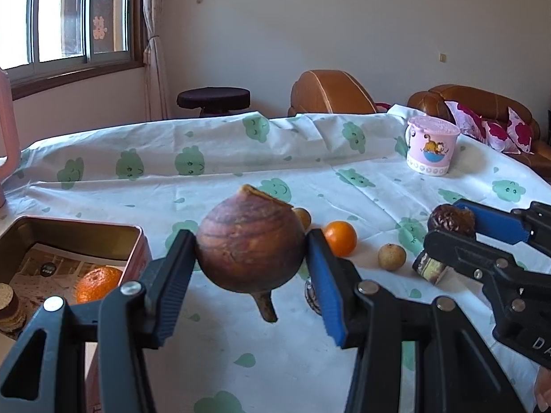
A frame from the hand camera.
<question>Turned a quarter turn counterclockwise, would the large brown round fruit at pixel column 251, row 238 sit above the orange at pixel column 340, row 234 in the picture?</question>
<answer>No</answer>
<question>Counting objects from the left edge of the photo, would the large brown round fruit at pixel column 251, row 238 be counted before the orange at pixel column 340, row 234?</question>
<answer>Yes</answer>
